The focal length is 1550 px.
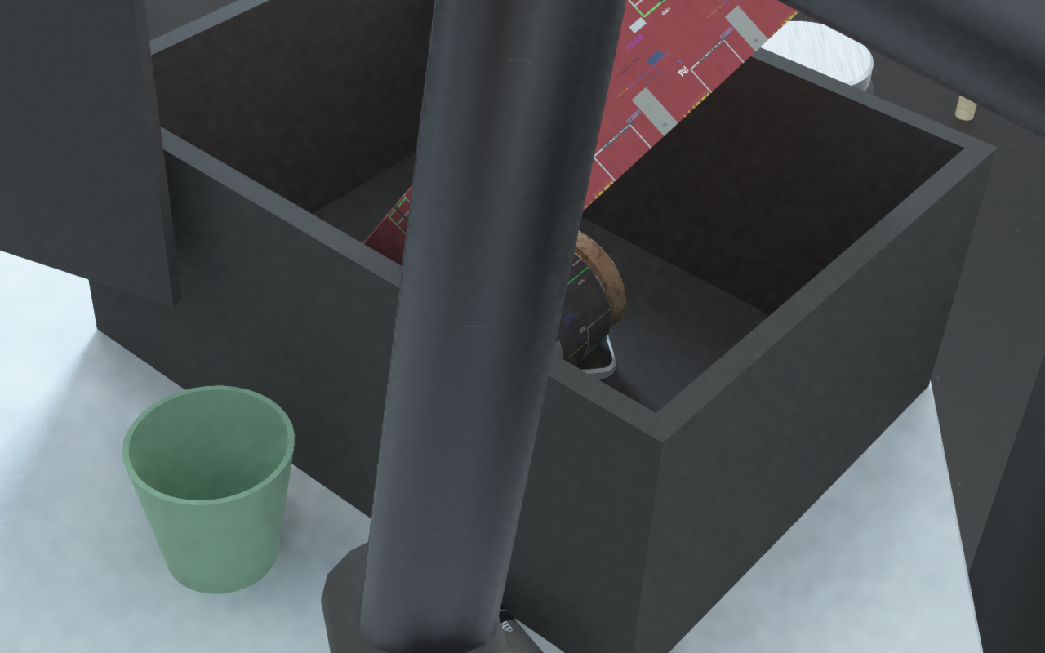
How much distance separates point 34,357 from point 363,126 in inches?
10.34

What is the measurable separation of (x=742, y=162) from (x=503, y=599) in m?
0.309

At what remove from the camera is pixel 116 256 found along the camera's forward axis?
0.794 meters

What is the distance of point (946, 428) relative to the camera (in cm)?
184.3

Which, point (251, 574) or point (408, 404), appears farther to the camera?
point (251, 574)

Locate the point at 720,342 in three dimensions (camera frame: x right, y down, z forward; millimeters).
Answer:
(121, 10, 943)

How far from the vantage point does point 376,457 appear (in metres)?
0.789

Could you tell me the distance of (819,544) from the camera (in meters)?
0.824

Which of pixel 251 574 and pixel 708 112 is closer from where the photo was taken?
pixel 251 574

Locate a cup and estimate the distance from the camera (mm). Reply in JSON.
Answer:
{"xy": [207, 465], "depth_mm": 803}

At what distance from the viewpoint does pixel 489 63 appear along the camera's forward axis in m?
0.357

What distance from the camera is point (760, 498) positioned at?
0.768 m

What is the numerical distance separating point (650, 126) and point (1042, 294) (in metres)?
1.485

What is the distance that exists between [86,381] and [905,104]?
176.7cm

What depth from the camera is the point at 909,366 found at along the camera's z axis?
2.866 feet

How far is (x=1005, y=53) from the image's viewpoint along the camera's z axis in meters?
0.373

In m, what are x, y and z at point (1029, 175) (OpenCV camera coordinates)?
(0.741, -0.221, 2.264)

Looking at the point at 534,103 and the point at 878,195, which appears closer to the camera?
the point at 534,103
